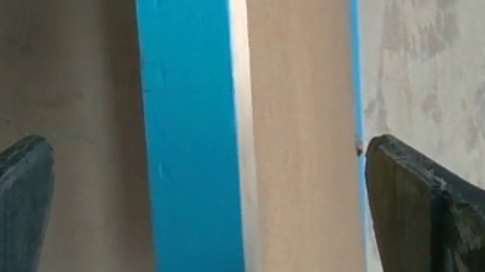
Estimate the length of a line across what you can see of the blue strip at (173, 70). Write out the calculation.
Physical size ≈ 1.8 cm
Edge pixels: (143, 73), (231, 67)
Apparent size = √((231 - 143)² + (73 - 67)²) = 88 px
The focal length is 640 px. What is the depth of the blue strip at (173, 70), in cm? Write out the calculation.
Distance from the camera = focal length · physical size / apparent size = 640 · 1.8 / 88 = 13.1 cm
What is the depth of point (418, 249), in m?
0.112
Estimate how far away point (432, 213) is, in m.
0.104
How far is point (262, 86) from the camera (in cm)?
14.1
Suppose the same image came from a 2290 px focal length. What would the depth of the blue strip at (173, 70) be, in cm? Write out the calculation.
Distance from the camera = focal length · physical size / apparent size = 2290 · 1.8 / 88 = 46.8 cm
